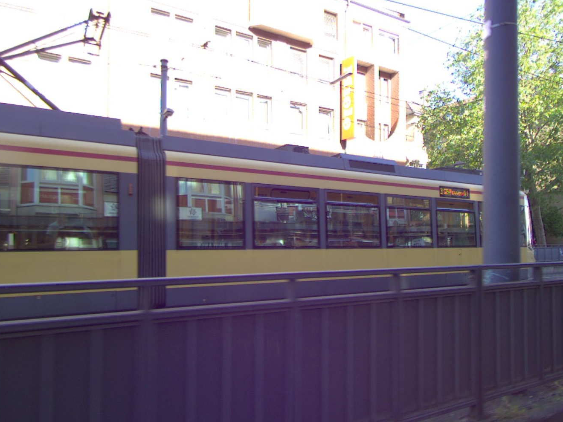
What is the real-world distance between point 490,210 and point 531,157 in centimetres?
3178

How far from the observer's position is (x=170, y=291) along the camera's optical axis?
7.34m

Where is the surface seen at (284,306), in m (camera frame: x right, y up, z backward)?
(0.05, -2.00, -9.09)

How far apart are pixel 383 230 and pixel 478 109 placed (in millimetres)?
6786

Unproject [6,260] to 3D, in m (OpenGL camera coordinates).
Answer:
(-4.05, -0.70, -6.13)

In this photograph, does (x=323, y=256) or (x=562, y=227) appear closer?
(x=323, y=256)

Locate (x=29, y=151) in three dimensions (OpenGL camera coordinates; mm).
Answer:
(-3864, 876, -6427)

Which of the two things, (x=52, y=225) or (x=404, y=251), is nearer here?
(x=52, y=225)

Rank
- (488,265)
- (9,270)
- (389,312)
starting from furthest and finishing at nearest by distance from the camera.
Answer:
(389,312) > (9,270) > (488,265)

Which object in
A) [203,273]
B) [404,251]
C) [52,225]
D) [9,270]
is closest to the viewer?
[9,270]

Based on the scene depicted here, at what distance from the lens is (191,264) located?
7550 mm

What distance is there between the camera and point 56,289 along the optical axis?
6.43 metres

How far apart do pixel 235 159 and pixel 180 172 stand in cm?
115

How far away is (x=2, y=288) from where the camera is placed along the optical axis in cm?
607

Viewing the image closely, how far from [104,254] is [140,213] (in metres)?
0.90

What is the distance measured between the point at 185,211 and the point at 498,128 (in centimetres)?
777

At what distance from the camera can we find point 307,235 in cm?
916

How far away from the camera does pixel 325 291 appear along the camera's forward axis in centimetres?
907

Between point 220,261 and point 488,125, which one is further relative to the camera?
point 220,261

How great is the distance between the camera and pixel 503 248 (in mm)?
3174

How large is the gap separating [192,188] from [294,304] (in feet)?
11.7

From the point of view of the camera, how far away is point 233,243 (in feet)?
27.3

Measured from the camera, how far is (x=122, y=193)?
7077 millimetres
